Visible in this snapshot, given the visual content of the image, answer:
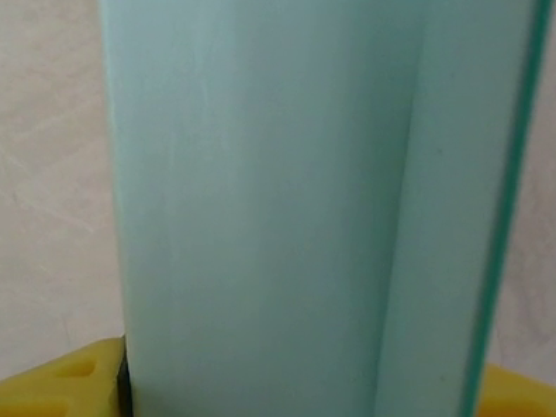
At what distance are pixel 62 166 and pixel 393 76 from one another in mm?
134

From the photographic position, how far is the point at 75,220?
6.80 inches

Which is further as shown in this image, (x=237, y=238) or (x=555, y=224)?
(x=555, y=224)

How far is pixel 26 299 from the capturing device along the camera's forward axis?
0.582 feet

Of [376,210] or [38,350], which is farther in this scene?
[38,350]

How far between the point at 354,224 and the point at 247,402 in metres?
0.028

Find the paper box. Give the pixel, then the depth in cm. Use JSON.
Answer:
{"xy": [259, 104], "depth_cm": 5.8}

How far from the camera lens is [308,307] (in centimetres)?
6.7

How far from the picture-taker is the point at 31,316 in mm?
180

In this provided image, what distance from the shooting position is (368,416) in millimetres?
72

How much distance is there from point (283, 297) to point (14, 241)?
0.132 metres

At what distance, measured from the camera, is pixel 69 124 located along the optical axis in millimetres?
161

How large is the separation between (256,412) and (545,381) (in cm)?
23.5

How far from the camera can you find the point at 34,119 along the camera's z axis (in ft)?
0.517

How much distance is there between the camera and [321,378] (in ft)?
0.230

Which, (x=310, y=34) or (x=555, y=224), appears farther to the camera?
(x=555, y=224)

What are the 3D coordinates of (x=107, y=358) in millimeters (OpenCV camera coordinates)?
(-25, 22, 83)

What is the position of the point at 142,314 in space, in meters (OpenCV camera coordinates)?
(-0.017, 0.013, 0.069)
